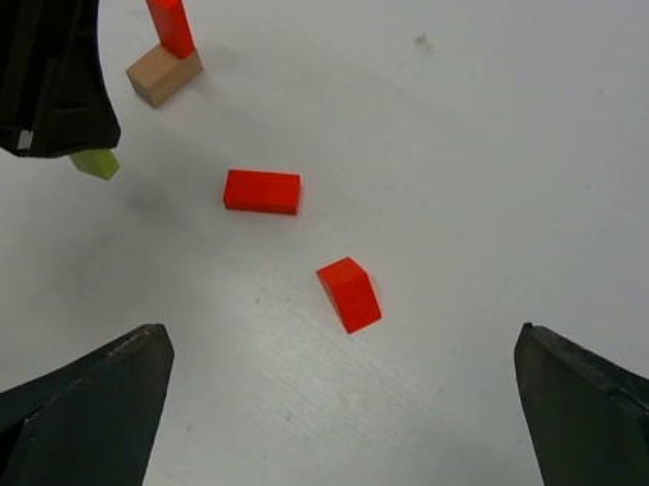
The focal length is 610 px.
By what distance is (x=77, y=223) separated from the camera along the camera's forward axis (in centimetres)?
41.8

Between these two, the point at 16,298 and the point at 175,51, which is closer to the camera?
the point at 16,298

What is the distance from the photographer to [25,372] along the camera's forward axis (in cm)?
37.6

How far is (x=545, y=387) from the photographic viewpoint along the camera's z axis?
0.12 meters

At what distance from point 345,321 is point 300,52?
0.22 meters

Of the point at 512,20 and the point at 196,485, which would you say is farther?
the point at 512,20

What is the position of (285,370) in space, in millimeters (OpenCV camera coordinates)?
(-24, 79, 372)

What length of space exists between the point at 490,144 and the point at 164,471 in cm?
30.8

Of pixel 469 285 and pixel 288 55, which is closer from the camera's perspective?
pixel 469 285

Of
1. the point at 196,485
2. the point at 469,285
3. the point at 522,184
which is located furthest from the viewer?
the point at 522,184

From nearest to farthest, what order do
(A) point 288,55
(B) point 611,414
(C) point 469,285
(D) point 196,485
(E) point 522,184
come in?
(B) point 611,414, (D) point 196,485, (C) point 469,285, (E) point 522,184, (A) point 288,55

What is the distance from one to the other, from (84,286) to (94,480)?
0.32 meters

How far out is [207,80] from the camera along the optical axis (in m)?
0.47

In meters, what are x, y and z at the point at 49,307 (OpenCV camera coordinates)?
(-0.178, 0.042, 0.393)

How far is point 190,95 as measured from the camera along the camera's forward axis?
460 millimetres

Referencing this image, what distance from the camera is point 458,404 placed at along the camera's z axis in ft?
1.18

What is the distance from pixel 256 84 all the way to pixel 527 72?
8.20 inches

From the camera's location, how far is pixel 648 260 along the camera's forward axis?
395 millimetres

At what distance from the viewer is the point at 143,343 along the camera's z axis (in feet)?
0.43

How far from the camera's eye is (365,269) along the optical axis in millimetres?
398

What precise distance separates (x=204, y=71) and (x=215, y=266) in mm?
164

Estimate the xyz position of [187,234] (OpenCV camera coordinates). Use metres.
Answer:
(-0.093, -0.006, 0.412)

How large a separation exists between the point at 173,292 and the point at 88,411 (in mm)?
298
